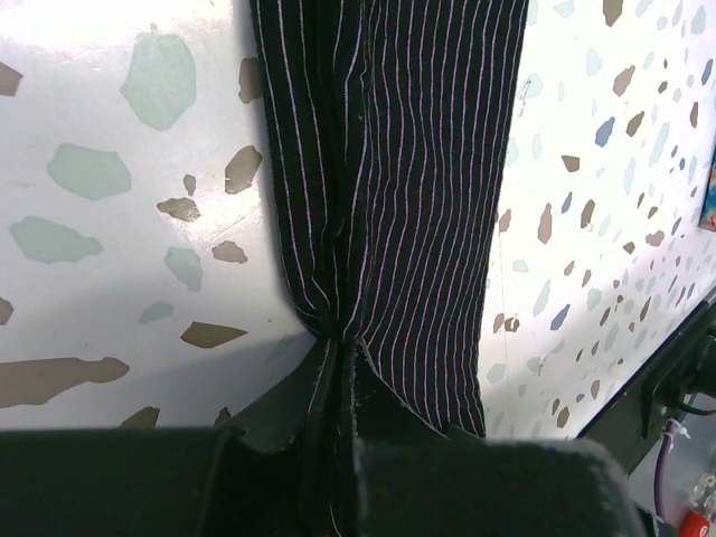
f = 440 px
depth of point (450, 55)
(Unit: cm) Looks like 14.4 centimeters.
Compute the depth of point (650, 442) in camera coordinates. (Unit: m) 0.421 meters, roughly.
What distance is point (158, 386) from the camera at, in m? It's about 0.120 meters away.
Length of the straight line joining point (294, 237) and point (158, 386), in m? Looks like 0.056 meters.
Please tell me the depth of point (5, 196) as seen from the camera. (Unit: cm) Roughly 8.9 centimeters from the viewpoint.
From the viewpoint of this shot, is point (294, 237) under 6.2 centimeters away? No.
